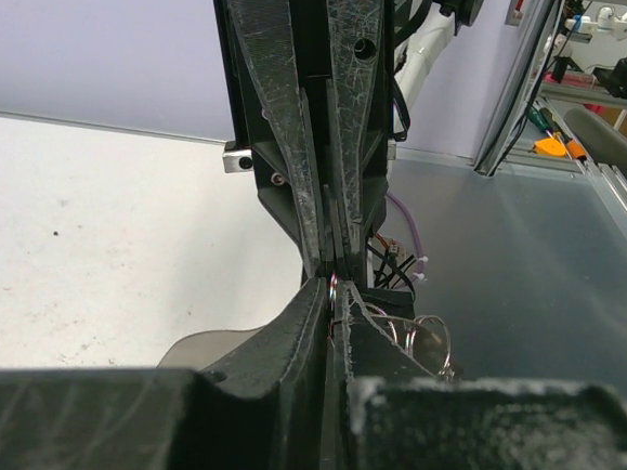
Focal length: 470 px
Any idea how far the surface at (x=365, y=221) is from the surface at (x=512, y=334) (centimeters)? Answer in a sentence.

The estimated distance from the surface at (x=512, y=334) to the surface at (x=365, y=221) is 46.9 cm.

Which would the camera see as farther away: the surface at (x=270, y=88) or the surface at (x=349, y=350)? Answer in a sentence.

Between the surface at (x=270, y=88) and the surface at (x=349, y=350), the one lying at greater depth is the surface at (x=270, y=88).

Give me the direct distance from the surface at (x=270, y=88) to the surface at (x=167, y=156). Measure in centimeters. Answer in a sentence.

Between the surface at (x=270, y=88) and the surface at (x=167, y=156), the distance is 60.8 cm.

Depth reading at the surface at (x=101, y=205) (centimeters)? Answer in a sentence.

The camera depth at the surface at (x=101, y=205) is 63.5 cm.

